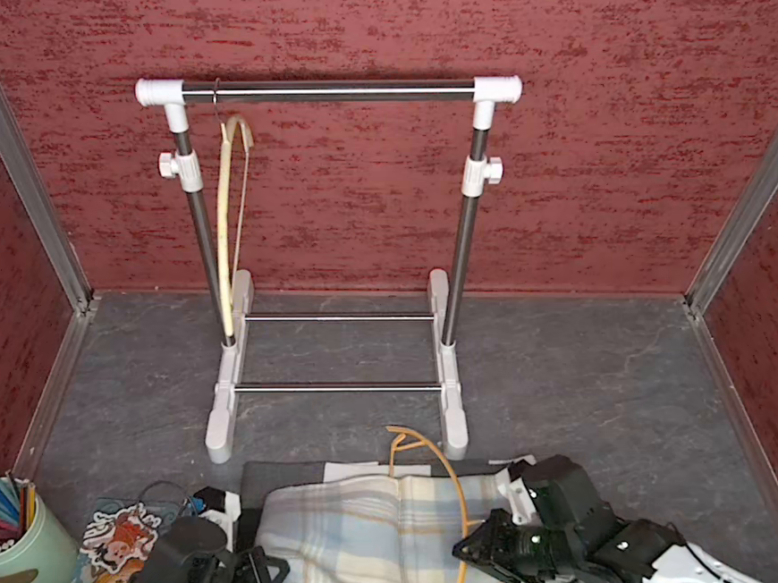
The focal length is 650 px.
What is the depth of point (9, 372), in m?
1.035
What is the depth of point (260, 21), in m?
0.874
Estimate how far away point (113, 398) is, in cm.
108.2
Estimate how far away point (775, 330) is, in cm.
105.3
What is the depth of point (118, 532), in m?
0.924
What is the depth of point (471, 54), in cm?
91.0
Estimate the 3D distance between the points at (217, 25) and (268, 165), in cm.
22.6
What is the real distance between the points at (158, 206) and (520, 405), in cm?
70.3
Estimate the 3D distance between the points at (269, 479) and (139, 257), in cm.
51.5
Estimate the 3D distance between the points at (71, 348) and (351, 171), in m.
0.617
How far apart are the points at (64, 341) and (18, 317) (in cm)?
17.2
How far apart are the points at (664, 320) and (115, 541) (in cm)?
100.9
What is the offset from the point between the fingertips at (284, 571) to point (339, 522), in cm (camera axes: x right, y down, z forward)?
6.4, -3.8, 8.5
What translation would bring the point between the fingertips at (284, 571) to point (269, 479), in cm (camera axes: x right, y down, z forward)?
-4.5, -7.6, 18.9
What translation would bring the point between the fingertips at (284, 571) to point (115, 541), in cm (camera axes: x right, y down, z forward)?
-25.2, -0.2, 12.1
